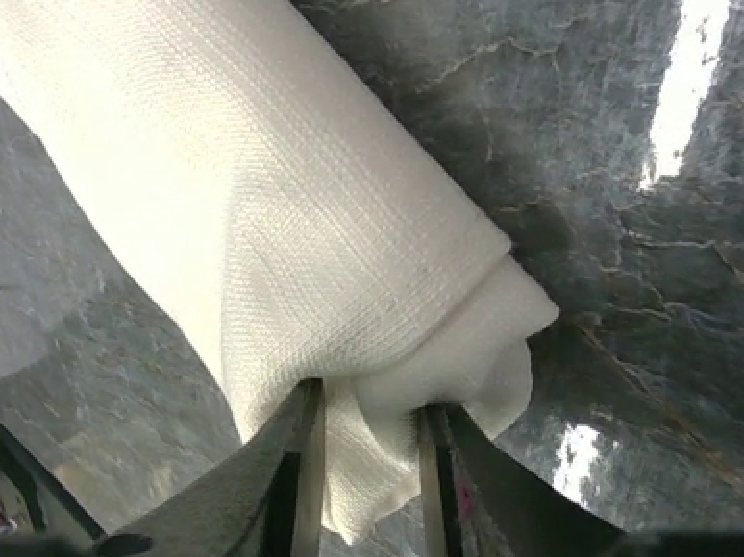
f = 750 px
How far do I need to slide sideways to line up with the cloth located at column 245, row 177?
22mm to the left
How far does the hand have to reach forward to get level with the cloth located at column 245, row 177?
21mm
